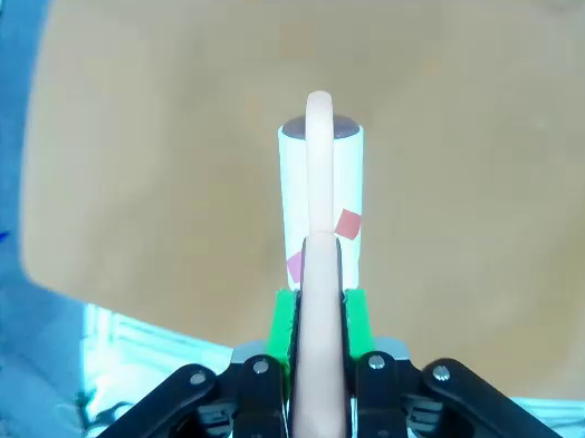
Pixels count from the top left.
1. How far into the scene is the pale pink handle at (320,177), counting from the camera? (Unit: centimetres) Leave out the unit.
16.3
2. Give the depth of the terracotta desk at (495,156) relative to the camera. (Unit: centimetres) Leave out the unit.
40.8
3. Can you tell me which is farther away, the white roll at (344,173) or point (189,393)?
white roll at (344,173)
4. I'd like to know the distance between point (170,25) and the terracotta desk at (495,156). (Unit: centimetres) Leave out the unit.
38.0
